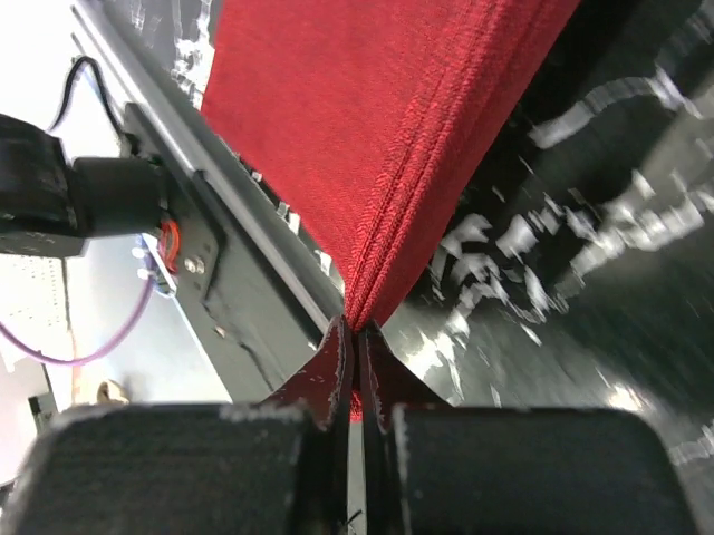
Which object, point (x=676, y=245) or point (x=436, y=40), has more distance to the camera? point (x=436, y=40)
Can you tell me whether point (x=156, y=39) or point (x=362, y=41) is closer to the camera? point (x=362, y=41)
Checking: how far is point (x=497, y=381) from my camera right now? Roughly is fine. 17 cm
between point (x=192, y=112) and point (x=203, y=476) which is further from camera point (x=192, y=112)
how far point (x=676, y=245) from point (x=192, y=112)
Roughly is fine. 32 cm
